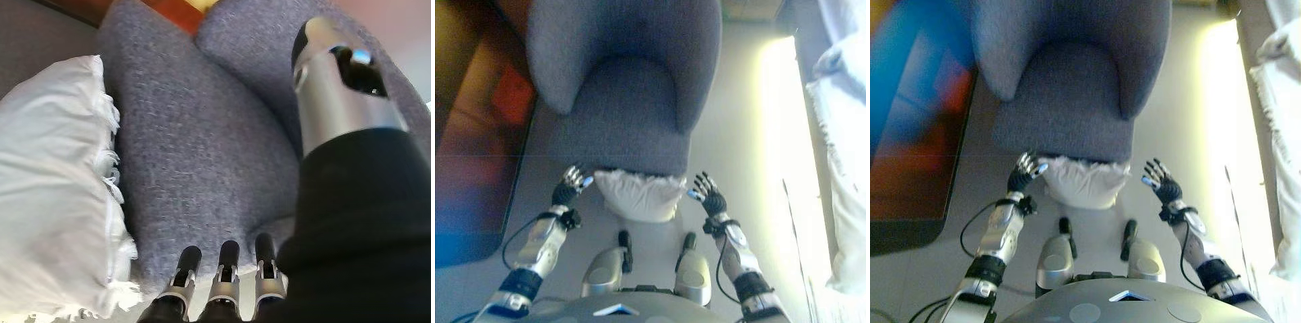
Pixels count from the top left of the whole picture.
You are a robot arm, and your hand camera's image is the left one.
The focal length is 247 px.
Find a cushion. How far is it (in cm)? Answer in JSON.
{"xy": [48, 199], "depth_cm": 29.6}
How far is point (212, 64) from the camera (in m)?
0.63
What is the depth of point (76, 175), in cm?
31.5
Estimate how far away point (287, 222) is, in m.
0.46
